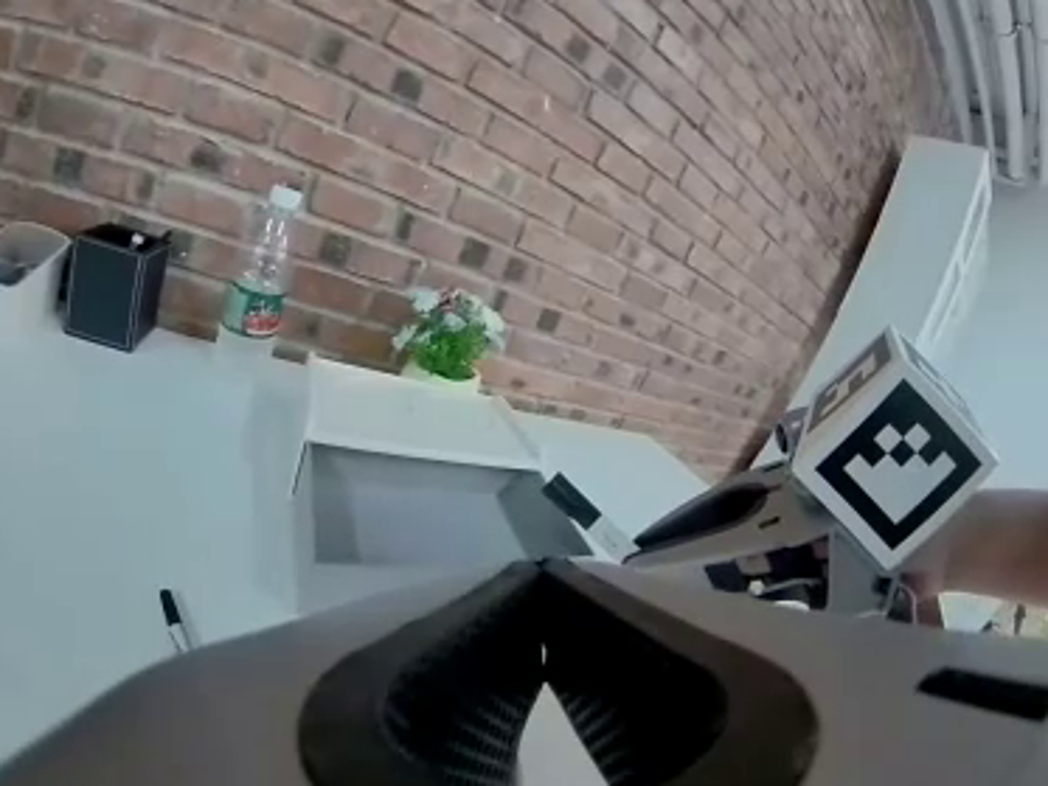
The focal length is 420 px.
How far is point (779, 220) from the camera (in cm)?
94.2
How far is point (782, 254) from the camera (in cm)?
100.0
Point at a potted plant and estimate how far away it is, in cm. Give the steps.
Pixel: (456, 329)
Edges: (407, 325), (488, 350)
Apparent size = sqrt((488 - 407)^2 + (350 - 325)^2) = 85 px
Physical size: about 10.9 cm
Depth = focal length * physical size / apparent size = 420 * 10.9 / 85 = 53.9 cm
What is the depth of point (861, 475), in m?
0.138
